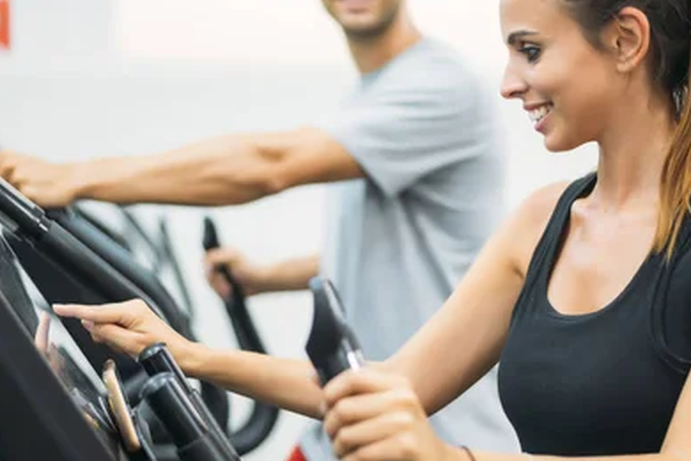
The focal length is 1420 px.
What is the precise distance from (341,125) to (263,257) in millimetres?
2157

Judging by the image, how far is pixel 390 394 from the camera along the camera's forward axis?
979 millimetres

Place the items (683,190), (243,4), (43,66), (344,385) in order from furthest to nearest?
(243,4) > (43,66) > (683,190) > (344,385)

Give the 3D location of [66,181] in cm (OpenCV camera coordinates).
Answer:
(-38, -7, 193)

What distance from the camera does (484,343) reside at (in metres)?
1.60

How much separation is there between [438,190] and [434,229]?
0.06 m

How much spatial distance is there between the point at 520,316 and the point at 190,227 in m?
2.95

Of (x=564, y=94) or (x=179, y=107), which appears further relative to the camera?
(x=179, y=107)

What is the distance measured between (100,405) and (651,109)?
0.63 meters

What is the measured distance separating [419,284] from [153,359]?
3.45 ft

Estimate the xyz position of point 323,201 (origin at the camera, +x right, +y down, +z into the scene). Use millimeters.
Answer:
(-69, -91, 4437)

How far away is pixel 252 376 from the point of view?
1.61 m

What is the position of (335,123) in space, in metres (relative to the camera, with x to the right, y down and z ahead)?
(-0.02, -0.17, 2.27)

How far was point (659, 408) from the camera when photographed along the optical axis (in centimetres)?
132

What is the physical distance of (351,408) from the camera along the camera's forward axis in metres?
0.97

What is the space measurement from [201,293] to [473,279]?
2.83 meters

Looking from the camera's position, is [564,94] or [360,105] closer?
[564,94]

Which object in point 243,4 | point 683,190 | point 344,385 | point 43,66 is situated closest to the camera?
point 344,385

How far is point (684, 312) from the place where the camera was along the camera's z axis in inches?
52.0

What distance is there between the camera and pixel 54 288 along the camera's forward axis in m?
1.62

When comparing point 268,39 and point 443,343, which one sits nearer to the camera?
point 443,343

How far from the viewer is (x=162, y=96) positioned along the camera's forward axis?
4341 mm

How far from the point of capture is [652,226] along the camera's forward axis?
4.68 ft
